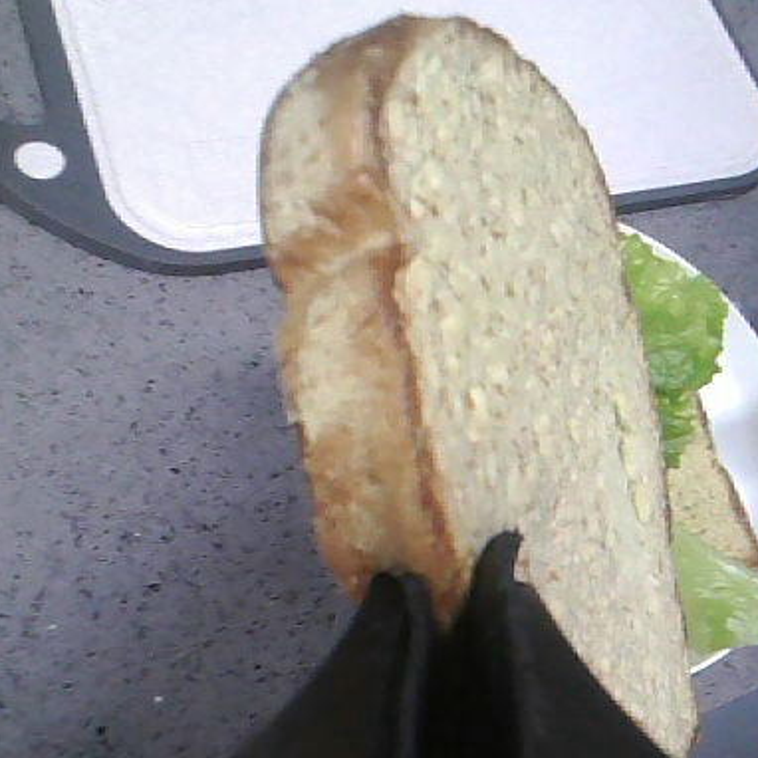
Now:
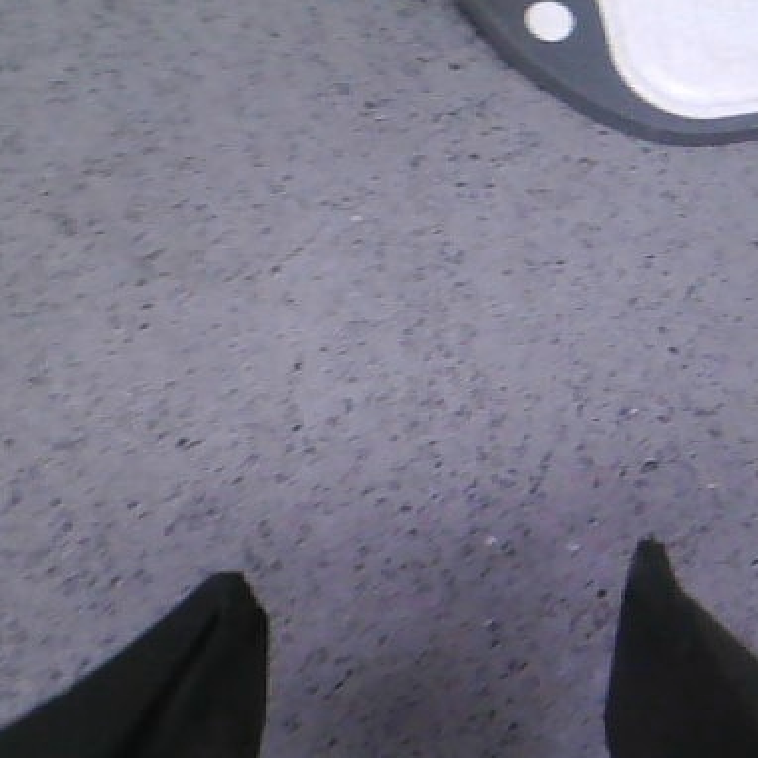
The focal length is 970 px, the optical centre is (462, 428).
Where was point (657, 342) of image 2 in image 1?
[159, 464]
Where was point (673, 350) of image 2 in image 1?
[175, 470]
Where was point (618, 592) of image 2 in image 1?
[118, 723]
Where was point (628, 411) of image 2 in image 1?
[129, 536]
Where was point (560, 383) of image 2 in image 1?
[56, 516]
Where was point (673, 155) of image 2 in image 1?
[172, 285]
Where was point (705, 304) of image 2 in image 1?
[206, 425]
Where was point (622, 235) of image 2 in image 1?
[120, 363]
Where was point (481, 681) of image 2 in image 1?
out of view
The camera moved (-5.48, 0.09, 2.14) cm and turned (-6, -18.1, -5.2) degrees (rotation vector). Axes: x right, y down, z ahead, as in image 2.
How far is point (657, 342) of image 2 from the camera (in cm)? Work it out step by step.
In image 1: (159, 464)
Lens distortion: small
With the camera's turn undone = (159, 464) rotated by (6, 18.1, 5.2) degrees = (477, 349)
Parallax in x = 477 − 657 = -180 px
Pixels from centre = 477 − 462 = 15 px
Depth = (focal length × move right − pixels from centre × move ahead) / parallax = (970 × (-5.48) − 15 × 2.14) / (-180) = (-5315.6 − 32.1) / (-180) = -5347.7 / (-180) = 29.7 cm
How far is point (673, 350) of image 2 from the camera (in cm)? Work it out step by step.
In image 1: (175, 470)
Lens distortion: small
With the camera's turn undone = (175, 470) rotated by (6, 18.1, 5.2) degrees = (491, 356)
Parallax in x = 491 − 673 = -182 px
Pixels from centre = 491 − 462 = 29 px
Depth = (focal length × move right − pixels from centre × move ahead) / parallax = (970 × (-5.48) − 29 × 2.14) / (-182) = (-5315.6 − 62.06) / (-182) = -5377.66 / (-182) = 29.5 cm
